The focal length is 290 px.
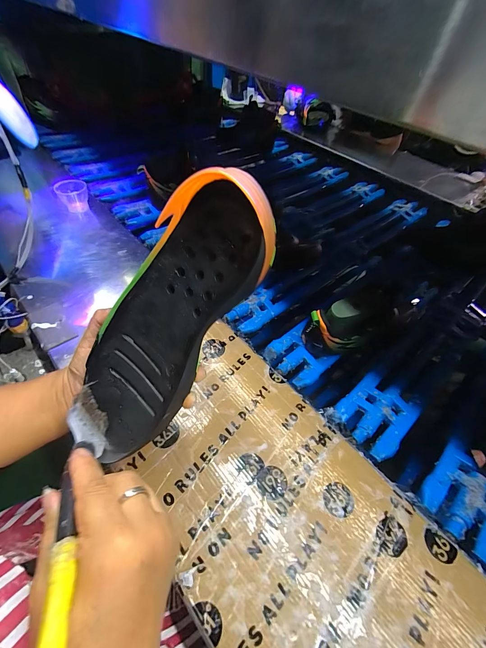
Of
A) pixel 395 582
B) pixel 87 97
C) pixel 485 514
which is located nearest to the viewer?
pixel 395 582

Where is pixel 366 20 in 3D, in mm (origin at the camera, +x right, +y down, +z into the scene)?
(85, -209, 196)

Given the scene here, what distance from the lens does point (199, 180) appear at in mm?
179

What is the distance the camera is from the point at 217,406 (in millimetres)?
378

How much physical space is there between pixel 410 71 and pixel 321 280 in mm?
457

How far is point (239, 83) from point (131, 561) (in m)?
1.639

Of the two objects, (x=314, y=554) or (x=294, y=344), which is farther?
(x=294, y=344)

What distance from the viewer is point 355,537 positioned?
29.7 centimetres

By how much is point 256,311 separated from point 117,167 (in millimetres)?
701

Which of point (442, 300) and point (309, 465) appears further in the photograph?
point (442, 300)

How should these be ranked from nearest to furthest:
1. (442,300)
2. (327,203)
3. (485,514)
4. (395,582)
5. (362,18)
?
(362,18), (395,582), (485,514), (442,300), (327,203)

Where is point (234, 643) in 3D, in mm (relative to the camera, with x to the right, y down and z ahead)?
(-7, 274, 244)

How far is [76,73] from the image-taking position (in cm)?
100.6

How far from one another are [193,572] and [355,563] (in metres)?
0.159

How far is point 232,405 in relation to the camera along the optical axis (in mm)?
380

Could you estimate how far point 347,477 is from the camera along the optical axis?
0.334 metres

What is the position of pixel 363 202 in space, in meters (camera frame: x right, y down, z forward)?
(0.377, -0.383, 0.896)

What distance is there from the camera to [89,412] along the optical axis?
0.824ft

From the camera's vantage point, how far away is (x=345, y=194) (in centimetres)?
91.3

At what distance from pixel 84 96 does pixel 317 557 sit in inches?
59.41

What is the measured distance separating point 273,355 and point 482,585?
34.8 cm

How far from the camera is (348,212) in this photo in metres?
0.852

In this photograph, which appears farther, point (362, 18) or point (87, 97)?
point (87, 97)
